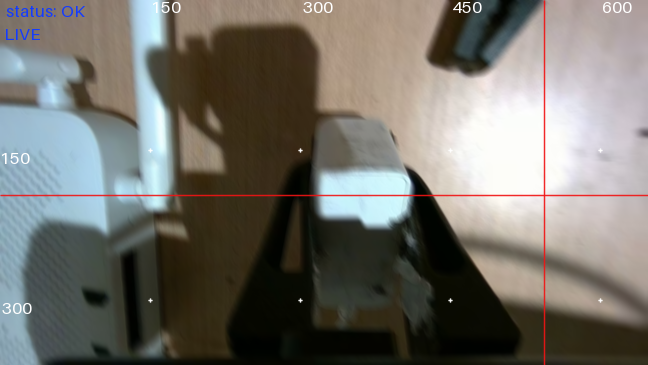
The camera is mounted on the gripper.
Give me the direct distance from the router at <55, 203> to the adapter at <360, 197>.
14.9 cm.

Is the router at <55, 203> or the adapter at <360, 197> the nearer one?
The adapter.

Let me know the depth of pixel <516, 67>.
15.1 cm.

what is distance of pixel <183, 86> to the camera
18.3 cm.

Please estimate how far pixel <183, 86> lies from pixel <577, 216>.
21.5 cm.

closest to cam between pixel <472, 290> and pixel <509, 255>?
Pixel <472, 290>.

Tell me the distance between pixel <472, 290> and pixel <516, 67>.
12.3 cm.

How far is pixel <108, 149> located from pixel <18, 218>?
5.8 cm.

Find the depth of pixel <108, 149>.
15.2 cm.

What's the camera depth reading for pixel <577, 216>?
15.7 cm.

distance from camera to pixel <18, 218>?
15.8 cm.

